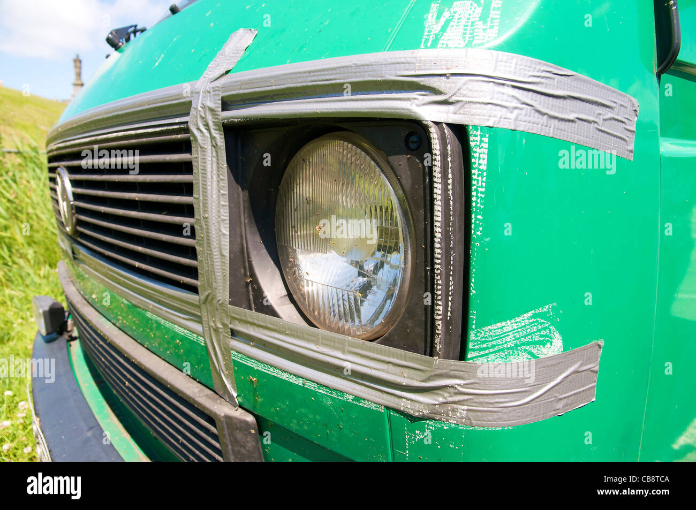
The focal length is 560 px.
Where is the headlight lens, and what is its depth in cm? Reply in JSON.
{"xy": [343, 236], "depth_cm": 48.0}
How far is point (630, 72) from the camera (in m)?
0.45
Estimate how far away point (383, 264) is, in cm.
46.1
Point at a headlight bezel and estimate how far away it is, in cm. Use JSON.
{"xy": [417, 187], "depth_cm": 42.1}
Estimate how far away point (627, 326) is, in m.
0.47
